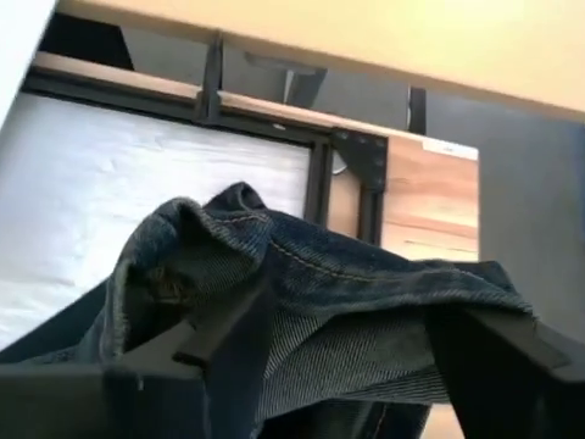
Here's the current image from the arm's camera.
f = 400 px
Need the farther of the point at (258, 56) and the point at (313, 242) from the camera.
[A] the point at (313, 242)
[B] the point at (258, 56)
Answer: B
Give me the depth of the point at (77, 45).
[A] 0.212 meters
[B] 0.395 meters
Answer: B
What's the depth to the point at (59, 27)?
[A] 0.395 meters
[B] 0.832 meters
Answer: A
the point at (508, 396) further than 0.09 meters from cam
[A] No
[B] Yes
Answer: A
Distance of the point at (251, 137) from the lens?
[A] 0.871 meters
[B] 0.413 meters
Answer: B
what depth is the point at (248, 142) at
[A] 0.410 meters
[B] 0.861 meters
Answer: A
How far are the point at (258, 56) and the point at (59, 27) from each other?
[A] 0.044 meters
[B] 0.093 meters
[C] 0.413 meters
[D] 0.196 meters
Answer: D
